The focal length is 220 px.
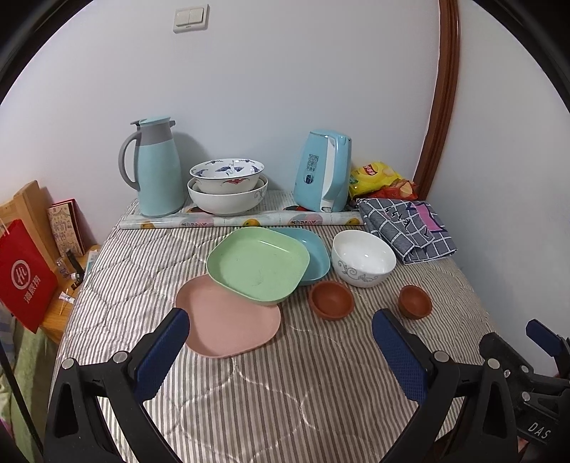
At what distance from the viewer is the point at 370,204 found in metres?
0.485

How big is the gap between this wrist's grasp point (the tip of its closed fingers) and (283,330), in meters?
0.193

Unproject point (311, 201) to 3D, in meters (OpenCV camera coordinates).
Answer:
(0.076, -0.115, 0.533)

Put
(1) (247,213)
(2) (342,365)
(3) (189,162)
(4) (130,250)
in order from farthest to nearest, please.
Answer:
1. (3) (189,162)
2. (1) (247,213)
3. (4) (130,250)
4. (2) (342,365)

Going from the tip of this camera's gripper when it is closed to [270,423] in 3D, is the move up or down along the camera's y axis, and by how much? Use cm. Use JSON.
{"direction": "down", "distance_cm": 17.4}

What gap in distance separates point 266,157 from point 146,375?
1.988 feet

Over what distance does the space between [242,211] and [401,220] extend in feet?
1.286

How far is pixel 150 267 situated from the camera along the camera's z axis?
36.4cm

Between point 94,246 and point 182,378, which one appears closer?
point 182,378

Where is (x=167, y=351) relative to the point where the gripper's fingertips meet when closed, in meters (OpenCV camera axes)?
(-0.051, 0.012, -0.050)

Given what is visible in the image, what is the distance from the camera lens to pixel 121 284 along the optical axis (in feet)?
1.058

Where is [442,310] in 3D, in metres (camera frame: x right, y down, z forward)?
(0.326, 0.128, 0.343)

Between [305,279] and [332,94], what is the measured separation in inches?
19.94

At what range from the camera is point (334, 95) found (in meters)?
0.494

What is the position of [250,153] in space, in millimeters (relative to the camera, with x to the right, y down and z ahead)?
(-87, -264, 569)

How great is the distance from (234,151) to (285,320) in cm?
46.6

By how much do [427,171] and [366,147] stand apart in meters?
0.275

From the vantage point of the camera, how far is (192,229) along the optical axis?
459mm

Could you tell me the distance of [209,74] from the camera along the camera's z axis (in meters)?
0.407

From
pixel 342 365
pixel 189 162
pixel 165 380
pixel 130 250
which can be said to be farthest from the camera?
pixel 189 162

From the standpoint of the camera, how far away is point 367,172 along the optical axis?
1.930 ft

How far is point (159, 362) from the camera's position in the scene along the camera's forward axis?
0.073 m

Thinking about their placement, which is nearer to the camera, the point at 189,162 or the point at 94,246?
the point at 189,162

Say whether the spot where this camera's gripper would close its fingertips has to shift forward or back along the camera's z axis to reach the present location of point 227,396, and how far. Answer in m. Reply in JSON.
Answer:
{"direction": "forward", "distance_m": 0.088}

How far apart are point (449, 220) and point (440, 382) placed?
766mm

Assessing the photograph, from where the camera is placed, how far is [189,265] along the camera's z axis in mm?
380

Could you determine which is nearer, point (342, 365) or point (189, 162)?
point (342, 365)
